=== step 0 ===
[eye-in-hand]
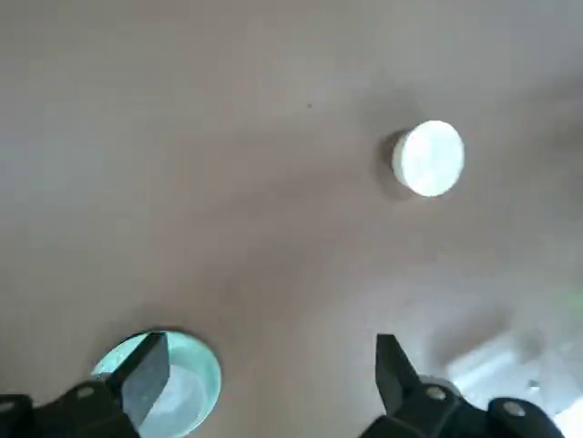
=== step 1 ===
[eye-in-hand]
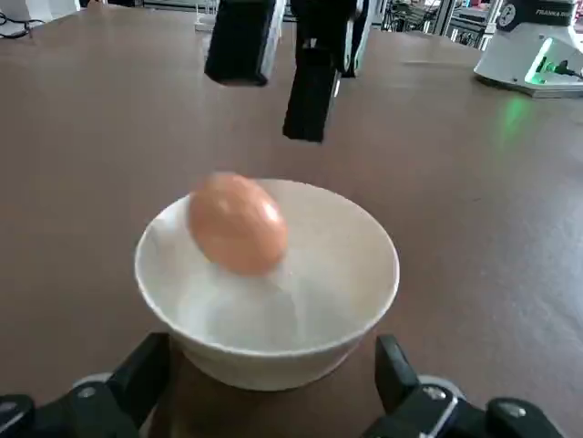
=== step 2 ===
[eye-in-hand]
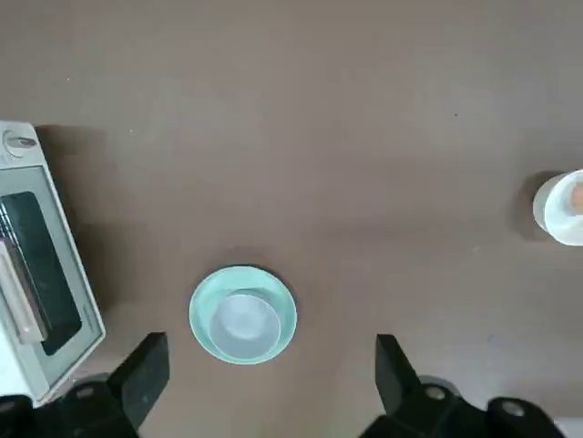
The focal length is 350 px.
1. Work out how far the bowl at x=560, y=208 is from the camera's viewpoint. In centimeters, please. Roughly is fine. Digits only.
56
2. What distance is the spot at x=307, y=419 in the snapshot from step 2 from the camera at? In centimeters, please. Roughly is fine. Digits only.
68
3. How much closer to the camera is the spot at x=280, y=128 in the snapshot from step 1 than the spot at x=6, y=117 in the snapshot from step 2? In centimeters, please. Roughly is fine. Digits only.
15
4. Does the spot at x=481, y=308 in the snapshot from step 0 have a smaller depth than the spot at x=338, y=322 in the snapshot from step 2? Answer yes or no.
No.
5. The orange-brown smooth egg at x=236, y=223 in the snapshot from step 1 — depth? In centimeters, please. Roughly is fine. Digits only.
17
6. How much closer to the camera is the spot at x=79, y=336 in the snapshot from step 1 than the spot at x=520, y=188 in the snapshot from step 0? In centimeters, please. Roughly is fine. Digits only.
53
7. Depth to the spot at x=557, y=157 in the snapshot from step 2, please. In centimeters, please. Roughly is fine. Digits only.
56
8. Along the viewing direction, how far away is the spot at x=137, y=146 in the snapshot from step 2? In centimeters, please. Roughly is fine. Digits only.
56
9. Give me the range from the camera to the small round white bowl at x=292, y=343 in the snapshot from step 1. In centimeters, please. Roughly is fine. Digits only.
17
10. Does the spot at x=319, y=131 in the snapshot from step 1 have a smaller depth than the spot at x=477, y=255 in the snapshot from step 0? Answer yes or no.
Yes.
